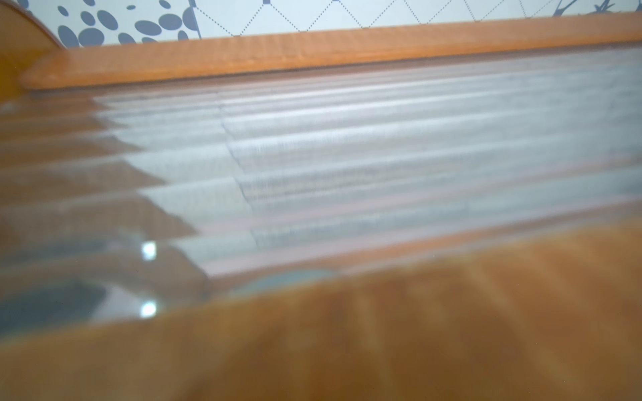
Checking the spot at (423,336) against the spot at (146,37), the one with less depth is the spot at (423,336).
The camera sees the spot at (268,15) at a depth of fourteen inches.
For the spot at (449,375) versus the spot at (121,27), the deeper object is the spot at (121,27).
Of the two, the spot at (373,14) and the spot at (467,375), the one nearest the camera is the spot at (467,375).
